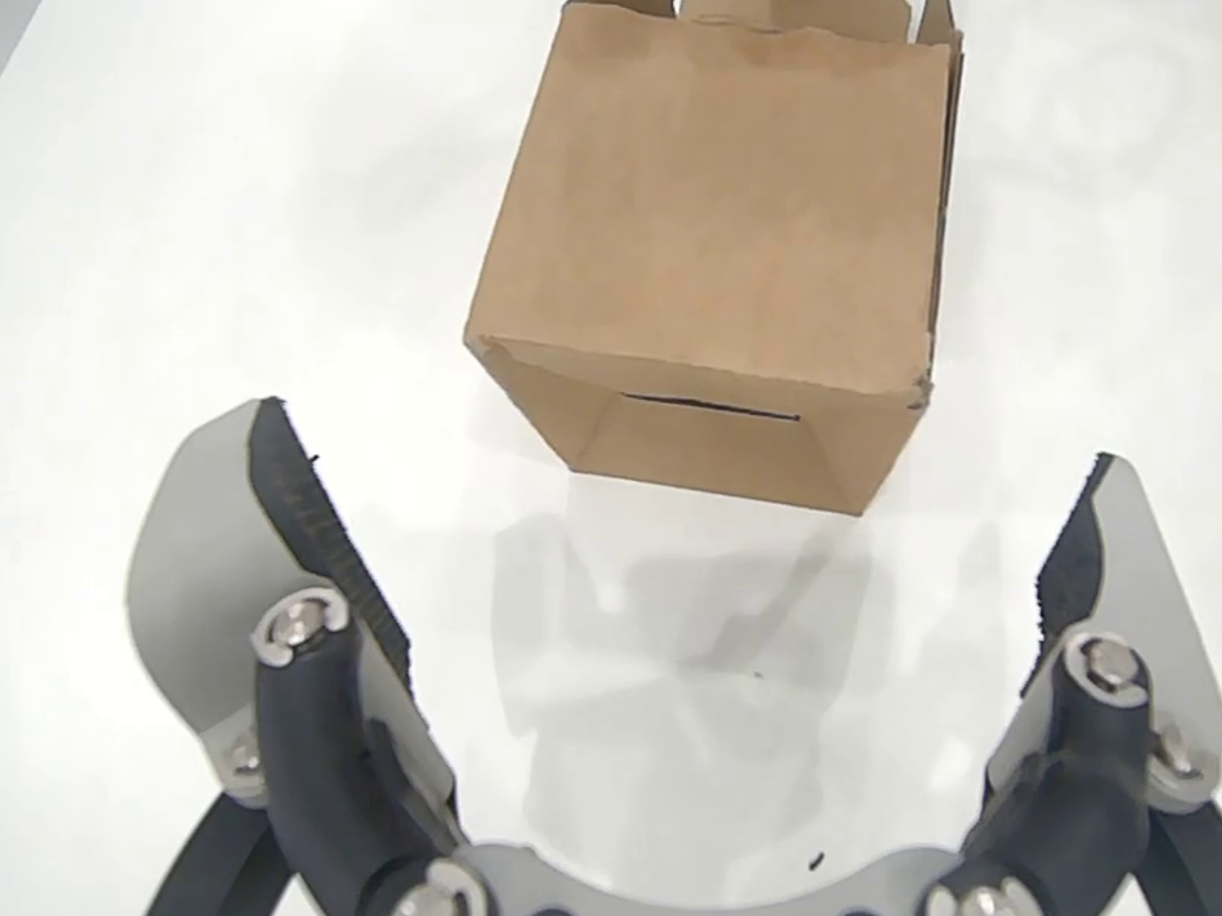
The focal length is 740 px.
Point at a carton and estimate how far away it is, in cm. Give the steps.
Pixel: (707, 278)
Edges: (503, 201), (941, 244)
Apparent size = √((941 - 503)² + (244 - 201)²) = 440 px
Actual size ≈ 8.0 cm
Depth = focal length · actual size / apparent size = 740 · 8.0 / 440 = 13.5 cm
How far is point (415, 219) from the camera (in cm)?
23.2
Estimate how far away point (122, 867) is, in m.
0.170
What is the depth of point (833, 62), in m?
0.143
